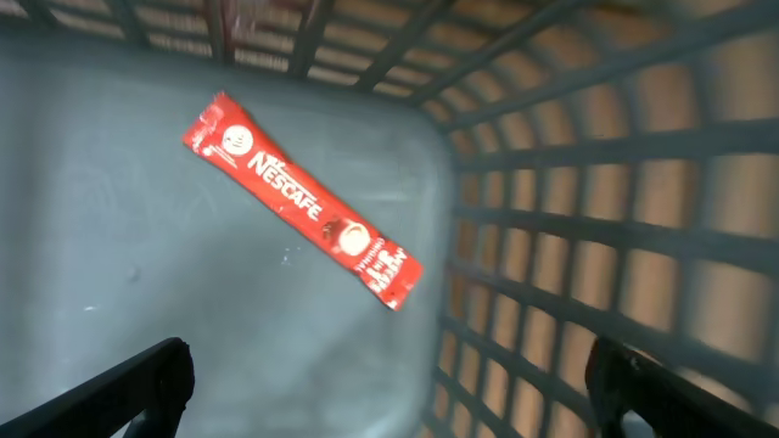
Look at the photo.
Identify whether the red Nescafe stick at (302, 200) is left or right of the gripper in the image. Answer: Left.
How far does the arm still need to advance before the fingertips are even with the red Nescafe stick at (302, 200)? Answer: 5.2 inches.
